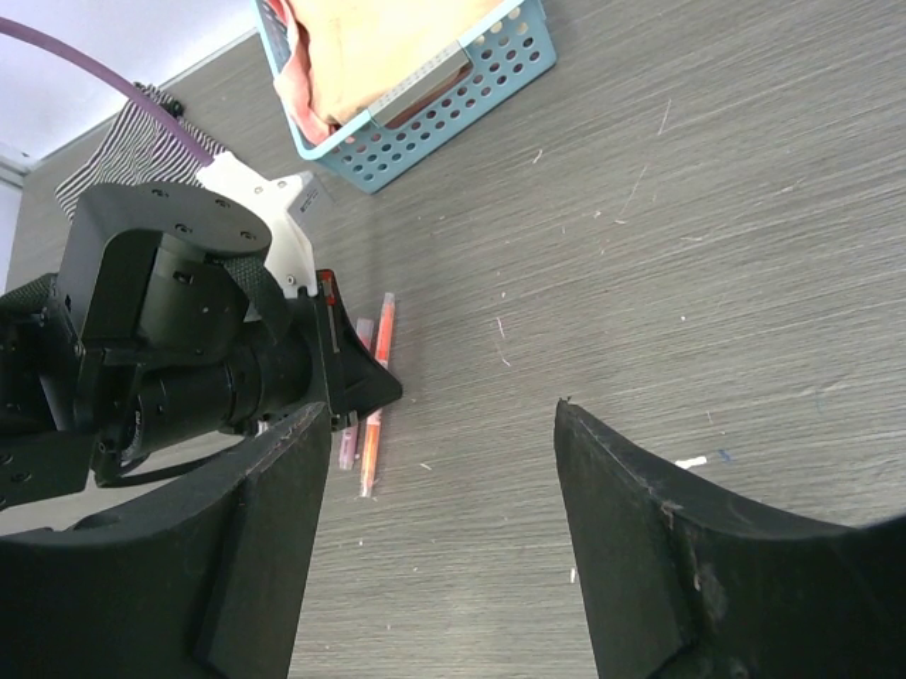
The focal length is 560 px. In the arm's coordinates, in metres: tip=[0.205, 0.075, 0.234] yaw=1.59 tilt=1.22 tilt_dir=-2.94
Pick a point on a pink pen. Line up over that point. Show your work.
Pink pen: at (354, 442)
Spot straight below the gripper: (609, 472)
Offset right in the image ≈ -0.189 m
Offset up in the image ≈ 0.031 m
Image right, in the arm's axes = (cos(yaw), sin(yaw)) = (cos(1.59), sin(1.59)) = (-0.019, 1.000)
Image up, in the arm's axes = (-sin(yaw), cos(yaw)) = (-1.000, -0.019)
Move = offset right × image right + offset up × image up = -0.189 × (-0.019, 1.000) + 0.031 × (-1.000, -0.019) = (-0.027, -0.190) m
Target = tip + move = (0.205, 0.075) + (-0.027, -0.190) = (0.178, -0.115) m
Distance to move = √((-0.027)² + (-0.190)²) = 0.192 m
Lined up to begin with (within 0.02 m)? 0.192 ≥ 0.02, so no
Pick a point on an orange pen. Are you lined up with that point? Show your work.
Orange pen: at (385, 331)
Spot straight below the gripper: (609, 472)
Offset right in the image ≈ -0.163 m
Offset up in the image ≈ 0.116 m
Image right, in the arm's axes = (cos(yaw), sin(yaw)) = (cos(1.59), sin(1.59)) = (-0.019, 1.000)
Image up, in the arm's axes = (-sin(yaw), cos(yaw)) = (-1.000, -0.019)
Move = offset right × image right + offset up × image up = -0.163 × (-0.019, 1.000) + 0.116 × (-1.000, -0.019) = (-0.113, -0.165) m
Target = tip + move = (0.205, 0.075) + (-0.113, -0.165) = (0.092, -0.090) m
Distance to move = √((-0.113)² + (-0.165)²) = 0.200 m
Lined up (within 0.02 m)? 0.200 ≥ 0.02, so no
